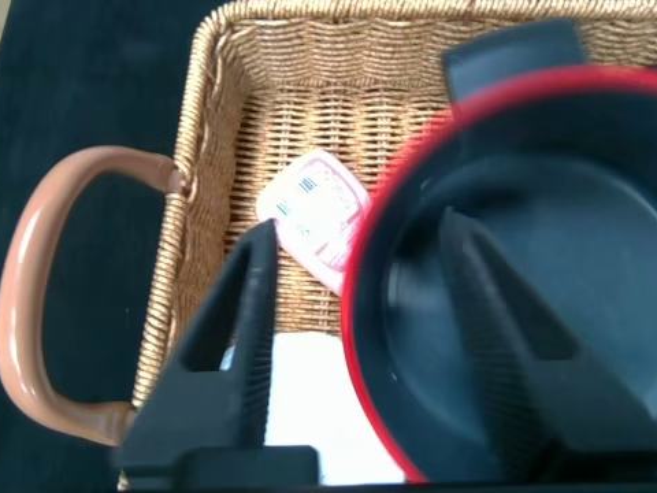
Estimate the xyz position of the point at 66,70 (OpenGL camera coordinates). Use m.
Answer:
(-0.184, 0.124, -0.305)

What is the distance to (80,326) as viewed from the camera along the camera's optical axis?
0.849ft

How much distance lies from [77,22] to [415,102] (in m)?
0.251

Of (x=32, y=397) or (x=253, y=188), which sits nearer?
(x=32, y=397)

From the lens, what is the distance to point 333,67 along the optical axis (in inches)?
10.23

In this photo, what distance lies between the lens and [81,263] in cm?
26.9

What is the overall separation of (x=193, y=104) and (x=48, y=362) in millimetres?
173

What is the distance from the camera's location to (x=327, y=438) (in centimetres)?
19.2

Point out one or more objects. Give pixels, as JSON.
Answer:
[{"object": "pot", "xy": [550, 274]}]

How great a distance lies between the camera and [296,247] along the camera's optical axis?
0.225 m

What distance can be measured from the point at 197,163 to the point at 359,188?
82mm

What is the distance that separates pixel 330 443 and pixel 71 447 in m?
0.153

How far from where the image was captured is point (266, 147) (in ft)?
0.896

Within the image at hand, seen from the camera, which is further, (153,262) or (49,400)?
(153,262)

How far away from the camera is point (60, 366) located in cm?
25.3

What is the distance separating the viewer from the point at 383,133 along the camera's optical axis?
269mm

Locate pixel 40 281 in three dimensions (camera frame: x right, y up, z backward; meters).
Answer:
(-0.093, -0.011, -0.141)

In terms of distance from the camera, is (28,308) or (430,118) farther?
(430,118)
